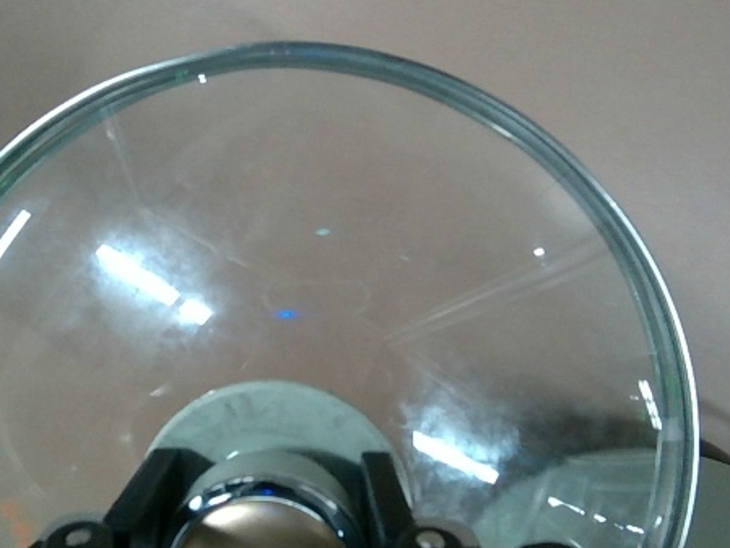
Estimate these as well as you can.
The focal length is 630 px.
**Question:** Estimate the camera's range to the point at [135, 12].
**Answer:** It's 15.3 inches away.

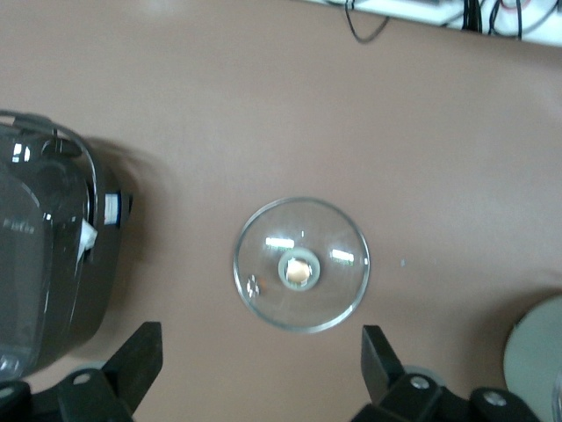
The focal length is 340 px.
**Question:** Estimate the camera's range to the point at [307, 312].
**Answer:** It's 24.1 inches away.

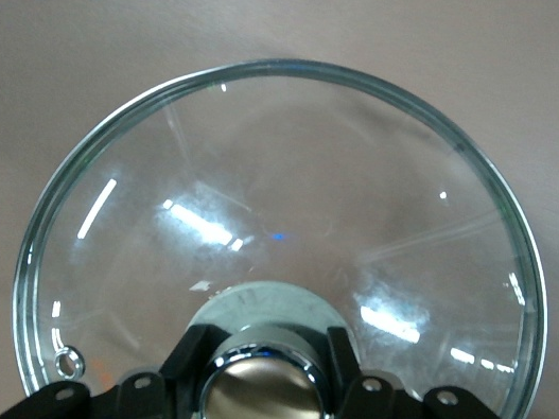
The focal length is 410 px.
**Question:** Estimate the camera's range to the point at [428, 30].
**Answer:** It's 9.4 inches away.

